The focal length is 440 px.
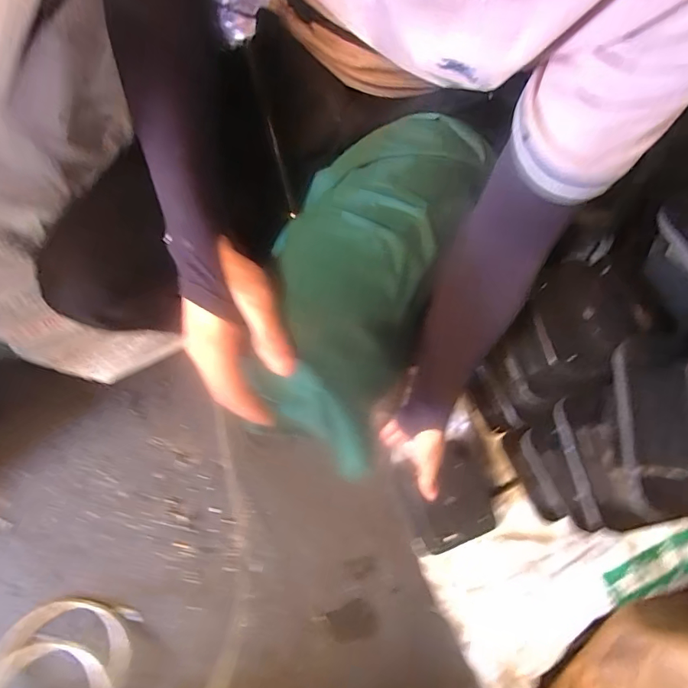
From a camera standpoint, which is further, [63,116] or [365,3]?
[63,116]

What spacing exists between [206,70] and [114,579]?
2.577 ft

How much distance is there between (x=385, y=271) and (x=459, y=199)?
0.420ft

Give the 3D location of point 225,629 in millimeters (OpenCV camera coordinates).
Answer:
(-173, 417, 649)

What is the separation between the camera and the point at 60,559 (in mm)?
793

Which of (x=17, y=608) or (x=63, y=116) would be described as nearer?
(x=63, y=116)

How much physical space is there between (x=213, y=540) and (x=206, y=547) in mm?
20

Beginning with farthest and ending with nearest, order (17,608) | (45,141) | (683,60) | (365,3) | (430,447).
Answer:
(17,608)
(430,447)
(45,141)
(365,3)
(683,60)

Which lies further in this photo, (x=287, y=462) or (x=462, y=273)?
(x=287, y=462)

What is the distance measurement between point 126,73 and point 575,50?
31.6cm

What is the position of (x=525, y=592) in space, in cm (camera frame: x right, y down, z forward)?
(28.0, 38.3, 68.6)

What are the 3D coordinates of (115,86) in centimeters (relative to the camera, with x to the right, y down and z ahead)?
(-22.9, -25.7, 44.4)

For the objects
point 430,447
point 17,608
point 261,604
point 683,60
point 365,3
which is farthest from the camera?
point 17,608

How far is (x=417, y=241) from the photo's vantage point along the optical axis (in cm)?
39.2

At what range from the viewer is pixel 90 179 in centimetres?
44.8

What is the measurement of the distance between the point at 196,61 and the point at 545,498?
2.240 ft

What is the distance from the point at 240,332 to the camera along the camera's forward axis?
339mm

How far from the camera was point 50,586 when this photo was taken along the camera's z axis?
0.78 m

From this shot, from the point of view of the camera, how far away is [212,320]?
0.34 meters

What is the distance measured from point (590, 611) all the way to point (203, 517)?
622 millimetres

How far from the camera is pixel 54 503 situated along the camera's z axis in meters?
0.81

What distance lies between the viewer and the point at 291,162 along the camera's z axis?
0.47m

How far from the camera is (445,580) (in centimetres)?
69.7
